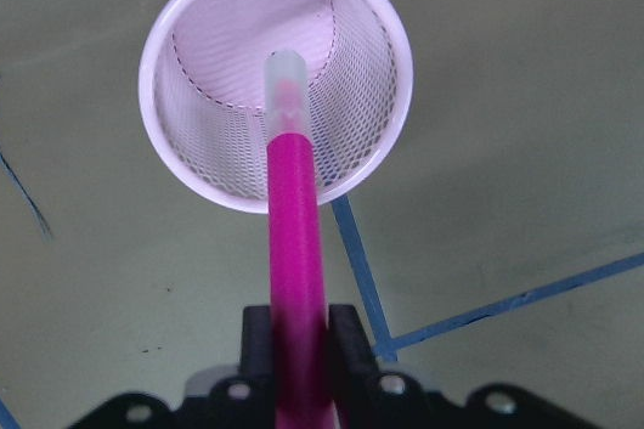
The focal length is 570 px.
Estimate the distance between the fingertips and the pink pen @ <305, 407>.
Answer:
0.9 in.
